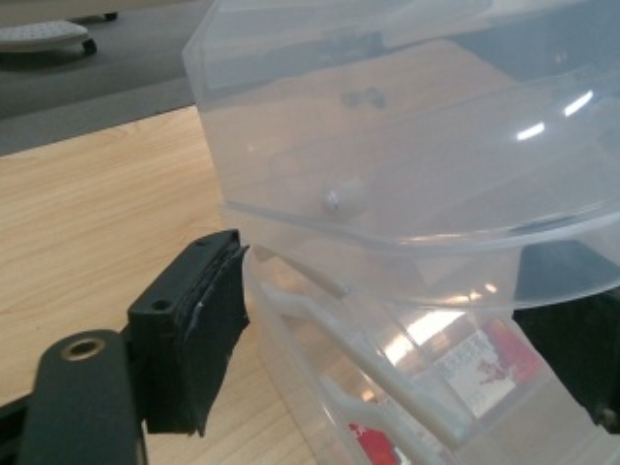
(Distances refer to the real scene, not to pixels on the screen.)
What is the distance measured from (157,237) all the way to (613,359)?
0.335 meters

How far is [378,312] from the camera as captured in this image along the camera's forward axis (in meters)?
0.313

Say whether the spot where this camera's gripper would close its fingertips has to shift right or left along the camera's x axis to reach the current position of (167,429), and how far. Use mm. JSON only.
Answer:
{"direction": "left", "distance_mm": 41}

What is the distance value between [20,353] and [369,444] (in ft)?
0.745

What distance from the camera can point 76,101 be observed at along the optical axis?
1.456 meters

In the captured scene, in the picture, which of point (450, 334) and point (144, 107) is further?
point (144, 107)

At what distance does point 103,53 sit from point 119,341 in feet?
6.370

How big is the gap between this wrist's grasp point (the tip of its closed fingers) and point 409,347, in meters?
0.203

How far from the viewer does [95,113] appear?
142.0cm

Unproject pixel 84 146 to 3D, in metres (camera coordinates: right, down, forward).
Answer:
(-0.221, -0.085, 0.425)

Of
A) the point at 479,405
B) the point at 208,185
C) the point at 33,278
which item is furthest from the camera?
the point at 208,185

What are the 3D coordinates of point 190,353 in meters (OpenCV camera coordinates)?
(-0.020, 0.021, 0.072)

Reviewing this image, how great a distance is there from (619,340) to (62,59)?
6.504 ft

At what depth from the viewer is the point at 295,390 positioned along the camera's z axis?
26.8cm

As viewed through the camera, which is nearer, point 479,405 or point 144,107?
point 479,405

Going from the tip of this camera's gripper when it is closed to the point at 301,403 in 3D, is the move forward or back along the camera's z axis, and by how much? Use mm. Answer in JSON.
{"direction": "forward", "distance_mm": 151}

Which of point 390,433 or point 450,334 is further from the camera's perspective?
point 450,334

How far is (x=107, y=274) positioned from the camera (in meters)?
0.324

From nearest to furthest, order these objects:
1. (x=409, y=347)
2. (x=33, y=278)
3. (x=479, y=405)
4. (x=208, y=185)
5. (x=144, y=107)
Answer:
(x=479, y=405), (x=409, y=347), (x=33, y=278), (x=208, y=185), (x=144, y=107)

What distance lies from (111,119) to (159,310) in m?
1.522

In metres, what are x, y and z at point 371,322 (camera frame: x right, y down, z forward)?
(0.045, 0.066, 0.307)

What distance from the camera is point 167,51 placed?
174.1cm

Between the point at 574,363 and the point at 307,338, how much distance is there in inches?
9.06

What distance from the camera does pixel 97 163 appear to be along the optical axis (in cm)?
40.9

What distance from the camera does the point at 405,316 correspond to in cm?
31.2

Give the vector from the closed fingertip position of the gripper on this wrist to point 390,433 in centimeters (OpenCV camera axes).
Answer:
(2.9, 10.6, 12.2)

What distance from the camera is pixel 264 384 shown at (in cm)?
27.3
